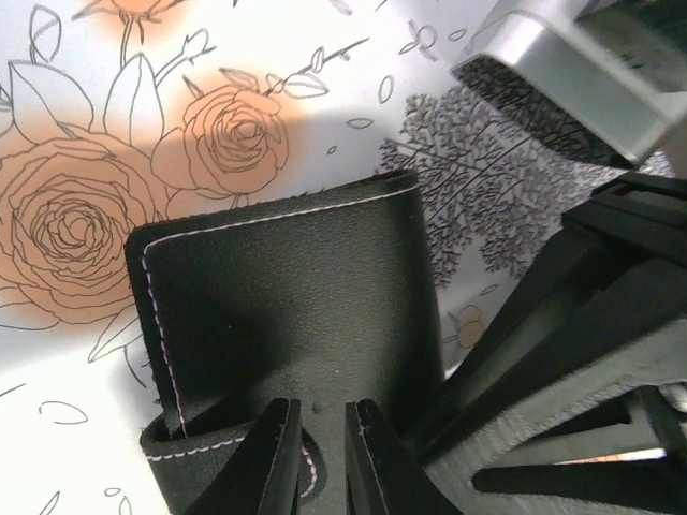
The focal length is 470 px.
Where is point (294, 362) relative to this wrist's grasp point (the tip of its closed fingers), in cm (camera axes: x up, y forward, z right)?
(0.9, 1.4, -0.8)

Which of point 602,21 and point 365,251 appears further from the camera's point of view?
point 365,251

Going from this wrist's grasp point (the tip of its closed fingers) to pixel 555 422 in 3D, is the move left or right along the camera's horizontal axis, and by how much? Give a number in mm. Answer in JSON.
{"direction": "right", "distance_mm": 51}

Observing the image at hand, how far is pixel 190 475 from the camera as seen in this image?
0.101 metres

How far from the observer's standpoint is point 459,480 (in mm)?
118

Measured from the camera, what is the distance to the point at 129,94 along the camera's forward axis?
0.327ft

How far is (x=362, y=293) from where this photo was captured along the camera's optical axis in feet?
0.376

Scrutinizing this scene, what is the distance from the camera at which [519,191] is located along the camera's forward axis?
0.158 m

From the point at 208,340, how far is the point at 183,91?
5.7 cm

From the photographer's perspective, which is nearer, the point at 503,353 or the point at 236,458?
the point at 236,458

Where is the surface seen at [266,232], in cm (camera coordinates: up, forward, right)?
(0.5, 9.9, -1.7)

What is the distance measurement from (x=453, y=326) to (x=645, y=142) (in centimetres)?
7.9

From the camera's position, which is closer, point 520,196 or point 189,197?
point 189,197

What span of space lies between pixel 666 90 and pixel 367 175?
0.068m

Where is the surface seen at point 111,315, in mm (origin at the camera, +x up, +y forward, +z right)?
(-14, 106, -55)

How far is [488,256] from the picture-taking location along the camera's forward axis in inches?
6.18

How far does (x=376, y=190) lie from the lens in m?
0.111

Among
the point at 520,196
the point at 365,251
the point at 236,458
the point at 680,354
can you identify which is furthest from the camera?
the point at 520,196

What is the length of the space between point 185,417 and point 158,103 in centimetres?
7.0

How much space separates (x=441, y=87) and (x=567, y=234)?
0.055 metres

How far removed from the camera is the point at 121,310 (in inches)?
4.20

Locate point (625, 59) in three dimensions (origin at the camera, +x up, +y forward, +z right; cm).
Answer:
(3.6, 8.7, 5.1)

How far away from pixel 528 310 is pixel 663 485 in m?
0.049

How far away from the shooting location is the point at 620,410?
0.135 meters

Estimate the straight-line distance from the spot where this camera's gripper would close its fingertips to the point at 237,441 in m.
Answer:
0.021

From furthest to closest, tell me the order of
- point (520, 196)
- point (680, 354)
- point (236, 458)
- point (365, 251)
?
point (520, 196) → point (365, 251) → point (680, 354) → point (236, 458)

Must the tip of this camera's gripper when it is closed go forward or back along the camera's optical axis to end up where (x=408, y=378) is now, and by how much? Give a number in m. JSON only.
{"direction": "forward", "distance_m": 0.034}
